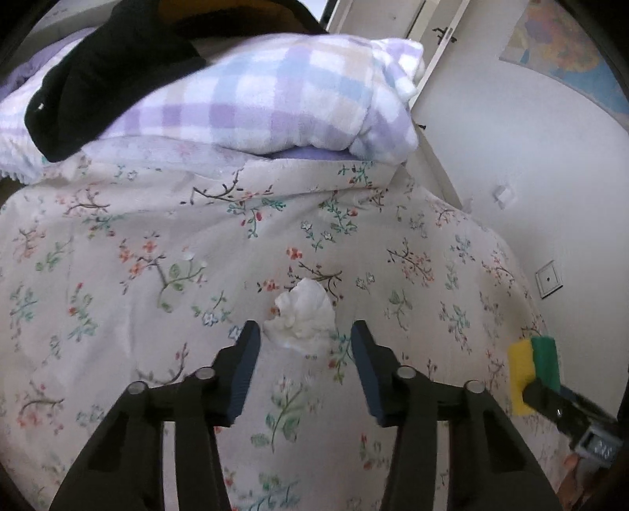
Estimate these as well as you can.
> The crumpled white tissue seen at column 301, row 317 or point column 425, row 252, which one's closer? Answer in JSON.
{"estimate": "crumpled white tissue seen at column 301, row 317"}
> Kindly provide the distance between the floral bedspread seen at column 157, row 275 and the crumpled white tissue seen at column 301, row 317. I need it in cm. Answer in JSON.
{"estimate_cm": 8.8}
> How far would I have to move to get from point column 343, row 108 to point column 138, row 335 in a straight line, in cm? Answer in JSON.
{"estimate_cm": 18.7}
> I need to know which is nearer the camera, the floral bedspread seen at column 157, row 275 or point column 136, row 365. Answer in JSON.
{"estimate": "point column 136, row 365"}
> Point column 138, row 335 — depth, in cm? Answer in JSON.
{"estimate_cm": 10.2}
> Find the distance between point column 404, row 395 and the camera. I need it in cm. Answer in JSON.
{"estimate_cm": 6.4}
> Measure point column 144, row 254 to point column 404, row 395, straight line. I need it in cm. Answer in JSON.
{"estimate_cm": 15.5}
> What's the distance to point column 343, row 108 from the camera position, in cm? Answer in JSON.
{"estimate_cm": 13.7}
